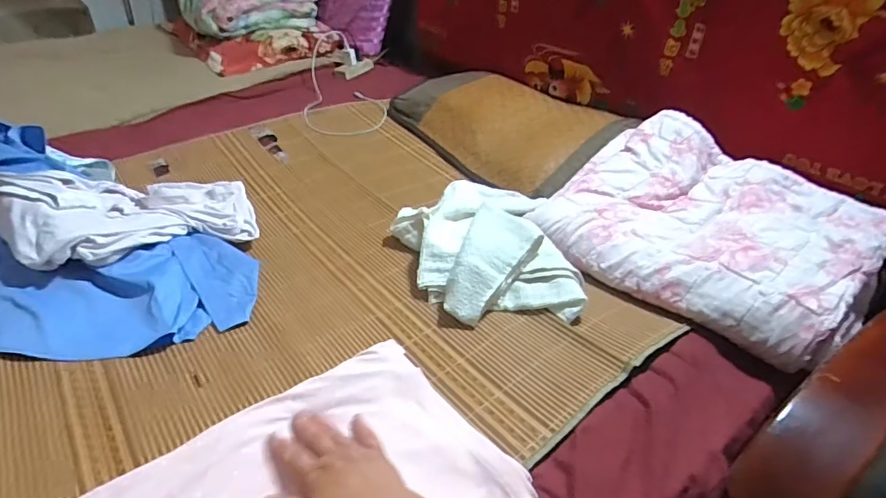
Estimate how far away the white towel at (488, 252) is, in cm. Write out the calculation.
Edge pixels: (390, 226), (586, 303)
Physical size ~ 32.4 cm
Size in pixels = sqrt((586 - 390)**2 + (303 - 226)**2) = 211 px
Focal length ~ 520 px
Distance = focal length * physical size / size in pixels = 520 * 32.4 / 211 = 79.8 cm
